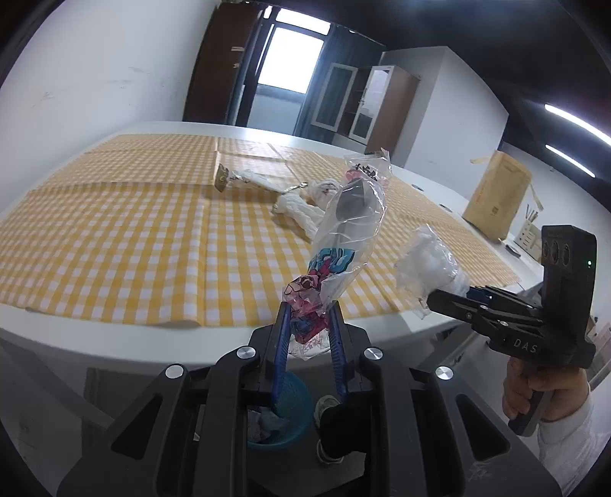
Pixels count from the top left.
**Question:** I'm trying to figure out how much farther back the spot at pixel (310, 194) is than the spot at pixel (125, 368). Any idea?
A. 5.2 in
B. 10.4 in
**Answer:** B.

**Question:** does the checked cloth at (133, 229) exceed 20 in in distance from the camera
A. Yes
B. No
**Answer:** B.

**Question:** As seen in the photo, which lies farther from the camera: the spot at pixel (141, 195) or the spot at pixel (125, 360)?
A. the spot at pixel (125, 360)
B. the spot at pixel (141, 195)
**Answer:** B.

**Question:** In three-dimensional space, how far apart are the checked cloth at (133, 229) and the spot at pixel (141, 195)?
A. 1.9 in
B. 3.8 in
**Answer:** B.

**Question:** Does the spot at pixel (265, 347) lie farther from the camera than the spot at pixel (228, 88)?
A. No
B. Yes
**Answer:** A.

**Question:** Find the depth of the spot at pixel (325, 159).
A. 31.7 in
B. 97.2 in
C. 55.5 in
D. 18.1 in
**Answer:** A.

